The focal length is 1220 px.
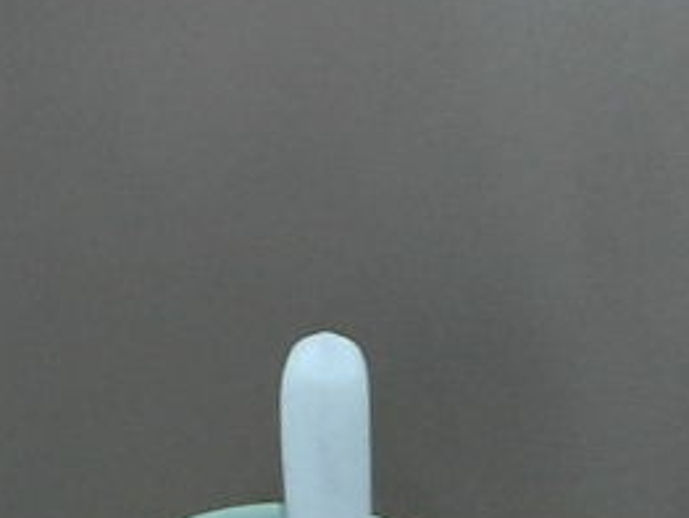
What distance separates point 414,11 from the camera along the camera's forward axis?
1.058 ft

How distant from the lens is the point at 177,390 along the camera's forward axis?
0.312 m

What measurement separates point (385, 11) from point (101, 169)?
3.44 inches

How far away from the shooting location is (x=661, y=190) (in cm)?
31.0

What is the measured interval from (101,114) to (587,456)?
150 mm

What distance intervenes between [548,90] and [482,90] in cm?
1.6

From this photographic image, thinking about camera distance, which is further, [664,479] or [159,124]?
[159,124]

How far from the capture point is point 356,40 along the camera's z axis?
1.057ft

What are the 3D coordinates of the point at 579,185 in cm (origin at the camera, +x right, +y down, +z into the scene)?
(5.8, -1.9, 31.2)

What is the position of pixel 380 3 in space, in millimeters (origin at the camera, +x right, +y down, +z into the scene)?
(10, -68, 323)

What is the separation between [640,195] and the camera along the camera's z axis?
1.018 ft

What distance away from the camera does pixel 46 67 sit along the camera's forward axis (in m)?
0.329

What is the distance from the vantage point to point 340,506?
10.24 inches

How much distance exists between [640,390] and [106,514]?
0.436 feet

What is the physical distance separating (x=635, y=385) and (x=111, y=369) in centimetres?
12.8

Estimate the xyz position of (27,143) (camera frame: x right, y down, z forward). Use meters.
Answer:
(-0.087, -0.031, 0.326)

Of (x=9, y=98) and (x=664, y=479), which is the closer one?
(x=664, y=479)

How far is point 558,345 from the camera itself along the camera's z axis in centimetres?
30.7

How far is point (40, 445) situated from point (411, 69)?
0.137m

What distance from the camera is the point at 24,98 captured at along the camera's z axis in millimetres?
328
